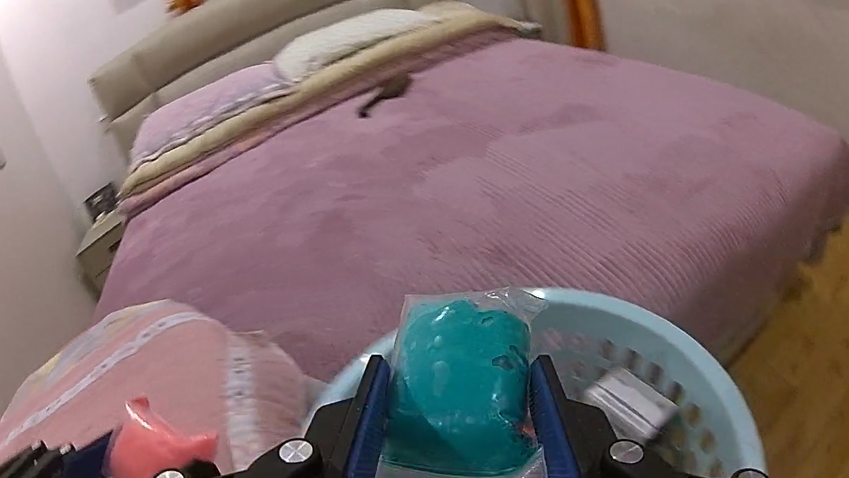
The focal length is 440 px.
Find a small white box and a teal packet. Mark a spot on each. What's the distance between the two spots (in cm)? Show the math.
Small white box: at (634, 404), depth ≈ 25.3 cm
Teal packet: at (461, 397), depth ≈ 10.8 cm
Offset across the image ≈ 12.2 cm
Depth offset = 25.3 − 10.8 = 14.5 cm
Total distance = √(offset across the image² + depth offset²) = √(12.2² + 14.5²) = 18.9 cm
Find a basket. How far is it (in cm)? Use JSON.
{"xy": [739, 421], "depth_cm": 19.1}
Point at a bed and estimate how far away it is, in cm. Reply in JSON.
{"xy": [500, 188], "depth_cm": 73.6}
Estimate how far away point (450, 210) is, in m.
0.72
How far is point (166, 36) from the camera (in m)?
1.45
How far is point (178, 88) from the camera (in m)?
1.56
